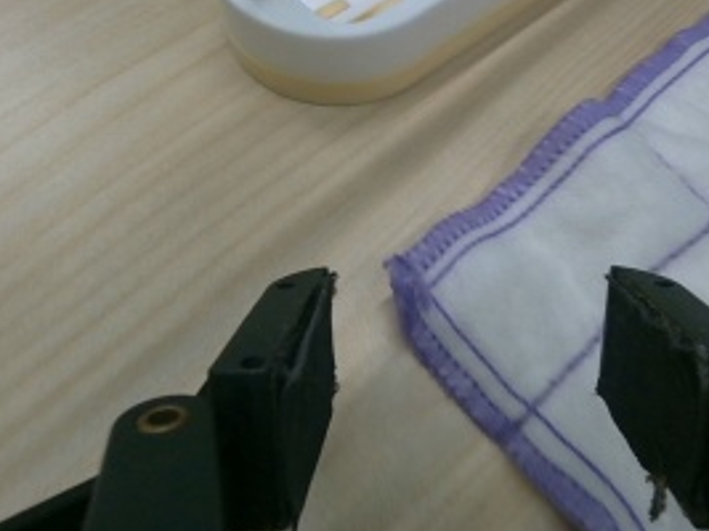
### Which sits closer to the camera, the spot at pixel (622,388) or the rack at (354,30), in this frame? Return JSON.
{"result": "spot at pixel (622,388)"}

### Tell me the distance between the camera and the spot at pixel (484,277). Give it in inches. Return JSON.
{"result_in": 5.5}

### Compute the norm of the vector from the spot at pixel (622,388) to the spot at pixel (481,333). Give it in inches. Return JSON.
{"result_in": 1.9}

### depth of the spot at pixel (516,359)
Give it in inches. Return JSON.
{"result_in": 5.1}

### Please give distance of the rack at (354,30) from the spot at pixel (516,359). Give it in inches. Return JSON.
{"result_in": 3.5}

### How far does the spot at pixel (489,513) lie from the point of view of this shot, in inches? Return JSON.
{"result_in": 4.5}

